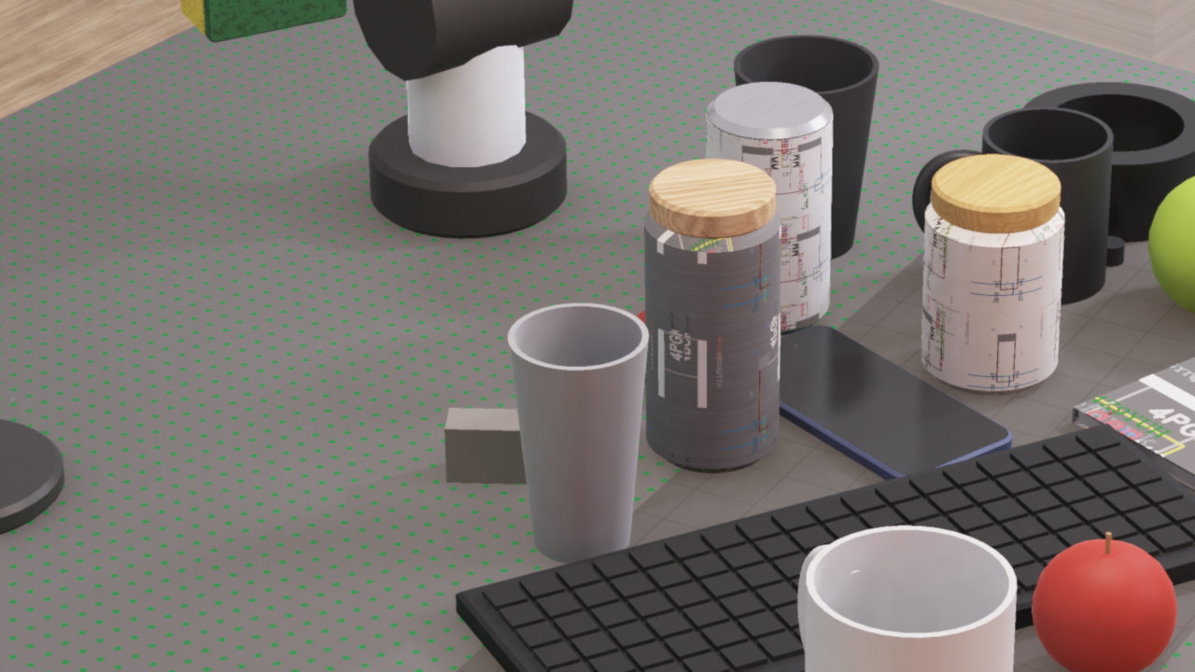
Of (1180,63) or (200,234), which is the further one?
(1180,63)

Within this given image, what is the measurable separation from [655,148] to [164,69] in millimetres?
324

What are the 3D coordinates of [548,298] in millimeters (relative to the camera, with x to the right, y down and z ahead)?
(-27, -21, 2081)

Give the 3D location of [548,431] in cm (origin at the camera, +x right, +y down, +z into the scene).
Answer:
(-2.3, 4.5, 180.0)

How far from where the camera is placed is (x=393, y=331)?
205.0cm

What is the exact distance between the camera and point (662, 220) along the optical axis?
1.857 metres

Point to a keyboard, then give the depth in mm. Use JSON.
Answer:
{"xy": [759, 558], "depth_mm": 1809}

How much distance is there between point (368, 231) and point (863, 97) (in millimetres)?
294

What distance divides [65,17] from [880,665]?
9.821 feet

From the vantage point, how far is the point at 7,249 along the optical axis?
7.027 feet

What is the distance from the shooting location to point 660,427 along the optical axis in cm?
190.9

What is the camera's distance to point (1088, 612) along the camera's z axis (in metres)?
1.711

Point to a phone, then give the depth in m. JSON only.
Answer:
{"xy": [877, 407], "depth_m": 1.953}

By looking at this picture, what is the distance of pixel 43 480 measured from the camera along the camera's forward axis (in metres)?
1.889

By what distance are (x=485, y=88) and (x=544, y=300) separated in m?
0.131

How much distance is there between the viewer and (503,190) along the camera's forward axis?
6.995 ft

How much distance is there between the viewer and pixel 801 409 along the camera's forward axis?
1953 mm

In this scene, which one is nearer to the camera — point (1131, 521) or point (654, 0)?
point (1131, 521)

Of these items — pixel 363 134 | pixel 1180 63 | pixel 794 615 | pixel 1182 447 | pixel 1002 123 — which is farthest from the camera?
pixel 1180 63
